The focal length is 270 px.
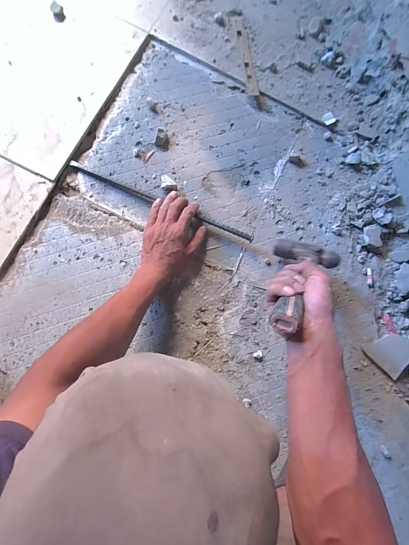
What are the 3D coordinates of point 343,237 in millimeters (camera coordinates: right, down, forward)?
(299, -76, 574)

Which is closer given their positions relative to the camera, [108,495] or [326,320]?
[108,495]

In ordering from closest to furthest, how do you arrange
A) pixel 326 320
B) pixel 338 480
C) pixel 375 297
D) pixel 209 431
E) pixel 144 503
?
pixel 144 503 → pixel 209 431 → pixel 338 480 → pixel 326 320 → pixel 375 297

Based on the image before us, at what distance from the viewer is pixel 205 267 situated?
0.54 m

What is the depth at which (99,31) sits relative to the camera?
0.57 meters

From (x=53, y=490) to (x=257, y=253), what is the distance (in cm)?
49.7

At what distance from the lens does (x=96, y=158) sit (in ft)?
1.77

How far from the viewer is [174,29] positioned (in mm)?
585

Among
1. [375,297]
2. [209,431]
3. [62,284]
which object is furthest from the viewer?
[375,297]

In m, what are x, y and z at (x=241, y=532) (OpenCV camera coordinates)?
(0.013, 0.092, 0.094)

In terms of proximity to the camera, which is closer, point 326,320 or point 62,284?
point 326,320

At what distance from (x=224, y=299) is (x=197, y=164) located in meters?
0.29

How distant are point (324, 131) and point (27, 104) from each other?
0.62m

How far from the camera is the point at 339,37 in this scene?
61.3 cm

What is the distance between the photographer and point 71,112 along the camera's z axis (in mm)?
537

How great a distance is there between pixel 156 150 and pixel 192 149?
0.248 feet

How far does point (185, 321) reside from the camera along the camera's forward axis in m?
0.52

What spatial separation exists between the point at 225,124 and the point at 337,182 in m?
0.28

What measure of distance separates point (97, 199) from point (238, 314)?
36.3 cm

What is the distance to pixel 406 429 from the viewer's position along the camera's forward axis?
52.0cm

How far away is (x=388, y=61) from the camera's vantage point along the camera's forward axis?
53.8 centimetres

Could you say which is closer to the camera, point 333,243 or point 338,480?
point 338,480

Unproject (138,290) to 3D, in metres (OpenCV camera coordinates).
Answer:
(-0.103, 0.029, 0.416)
